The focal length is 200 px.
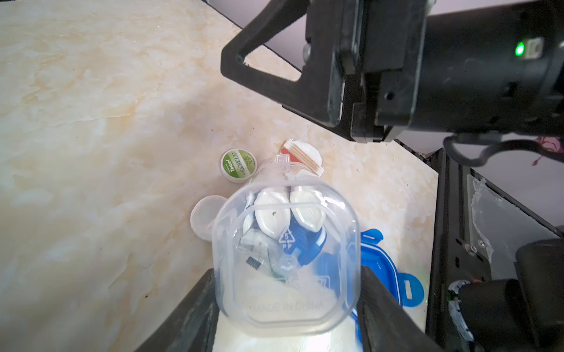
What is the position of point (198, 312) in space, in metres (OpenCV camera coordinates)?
(-0.031, 0.049, 0.072)

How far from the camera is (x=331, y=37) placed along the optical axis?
79mm

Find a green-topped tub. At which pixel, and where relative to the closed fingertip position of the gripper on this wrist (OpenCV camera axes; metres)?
(239, 165), offset (-0.060, -0.055, 0.166)

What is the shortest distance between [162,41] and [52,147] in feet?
0.787

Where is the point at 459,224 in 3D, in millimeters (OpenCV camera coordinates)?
(297, 89, 334)

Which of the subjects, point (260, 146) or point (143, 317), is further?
point (260, 146)

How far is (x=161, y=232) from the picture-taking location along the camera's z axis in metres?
0.195

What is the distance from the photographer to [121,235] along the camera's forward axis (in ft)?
0.601

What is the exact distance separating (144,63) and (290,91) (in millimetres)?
330

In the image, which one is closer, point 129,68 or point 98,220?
point 98,220

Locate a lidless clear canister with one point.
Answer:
[285, 244]

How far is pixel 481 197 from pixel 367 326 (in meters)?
0.488

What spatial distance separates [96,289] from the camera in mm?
160

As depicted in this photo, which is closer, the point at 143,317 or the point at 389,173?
the point at 143,317

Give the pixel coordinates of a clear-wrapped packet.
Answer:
(304, 155)

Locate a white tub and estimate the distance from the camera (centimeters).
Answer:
(205,217), 21.4 centimeters

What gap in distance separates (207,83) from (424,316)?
433 millimetres

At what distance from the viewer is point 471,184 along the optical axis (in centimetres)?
41.3

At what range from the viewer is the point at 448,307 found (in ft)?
0.791

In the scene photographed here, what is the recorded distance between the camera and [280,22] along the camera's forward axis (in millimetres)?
99

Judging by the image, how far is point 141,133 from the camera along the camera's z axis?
0.800 feet
